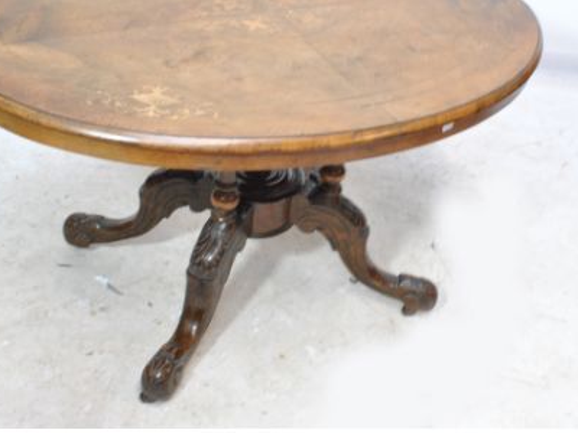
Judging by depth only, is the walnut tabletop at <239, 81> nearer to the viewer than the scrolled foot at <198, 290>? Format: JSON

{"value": true}

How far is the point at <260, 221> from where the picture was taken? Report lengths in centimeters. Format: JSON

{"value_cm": 262.6}

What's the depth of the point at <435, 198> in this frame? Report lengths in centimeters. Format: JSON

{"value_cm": 315.8}

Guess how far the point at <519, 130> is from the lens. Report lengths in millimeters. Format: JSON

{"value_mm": 3547}

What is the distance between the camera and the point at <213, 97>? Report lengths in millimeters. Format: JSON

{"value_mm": 2109}

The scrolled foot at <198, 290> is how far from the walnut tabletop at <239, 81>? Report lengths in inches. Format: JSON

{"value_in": 22.6}

